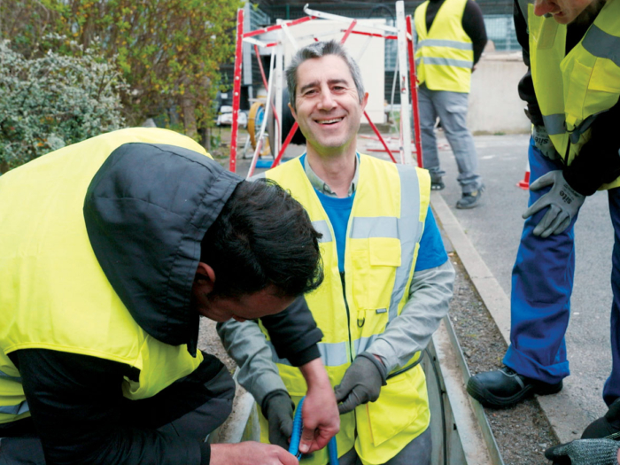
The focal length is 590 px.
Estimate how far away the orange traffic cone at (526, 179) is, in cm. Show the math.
Edges: (528, 162), (516, 185)
Actual size ≈ 29.1 cm
Apparent size = √((528 - 516)² + (185 - 162)²) = 26 px
Depth = focal length × actual size / apparent size = 590 × 29.1 / 26 = 660.3 cm
